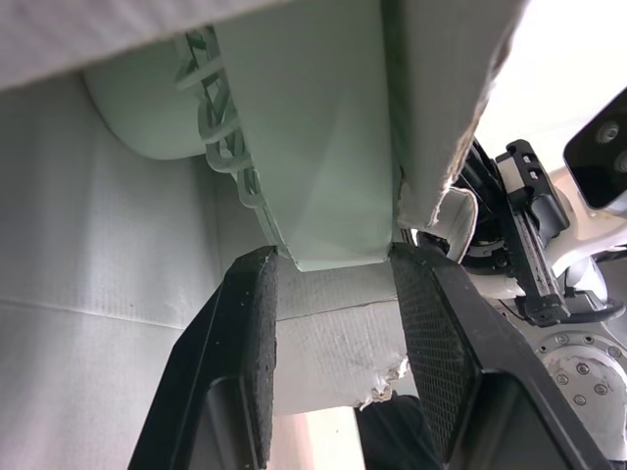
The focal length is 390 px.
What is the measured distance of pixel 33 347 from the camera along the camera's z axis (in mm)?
75

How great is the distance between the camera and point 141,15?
42mm

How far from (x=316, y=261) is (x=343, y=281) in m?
0.06

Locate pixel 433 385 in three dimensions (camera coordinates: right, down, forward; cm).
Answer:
(2.2, 2.8, 7.0)

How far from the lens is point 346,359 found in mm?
169

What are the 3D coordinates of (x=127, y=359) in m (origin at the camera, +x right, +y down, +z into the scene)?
(-0.049, 0.034, 0.102)

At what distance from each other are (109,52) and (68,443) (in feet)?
0.26

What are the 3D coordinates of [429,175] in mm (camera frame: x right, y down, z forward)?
(21, -10, 69)

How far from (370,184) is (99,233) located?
0.238 ft

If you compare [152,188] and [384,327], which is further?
[384,327]

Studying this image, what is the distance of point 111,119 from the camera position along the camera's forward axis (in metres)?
0.11

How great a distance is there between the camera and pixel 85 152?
103 mm

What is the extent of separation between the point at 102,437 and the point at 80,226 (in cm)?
5.0

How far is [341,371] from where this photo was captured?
17.3 cm

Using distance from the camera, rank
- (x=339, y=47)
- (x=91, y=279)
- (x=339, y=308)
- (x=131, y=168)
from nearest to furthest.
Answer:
1. (x=339, y=47)
2. (x=91, y=279)
3. (x=131, y=168)
4. (x=339, y=308)

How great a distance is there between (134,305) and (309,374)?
0.09m

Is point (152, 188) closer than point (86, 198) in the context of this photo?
No

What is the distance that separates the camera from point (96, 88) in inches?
4.33

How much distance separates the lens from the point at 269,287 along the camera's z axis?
89mm

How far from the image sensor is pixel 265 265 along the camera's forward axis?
0.09m

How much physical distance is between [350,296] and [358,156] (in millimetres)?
91

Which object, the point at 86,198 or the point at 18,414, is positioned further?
the point at 86,198

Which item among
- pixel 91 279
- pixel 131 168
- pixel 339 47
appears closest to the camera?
pixel 339 47
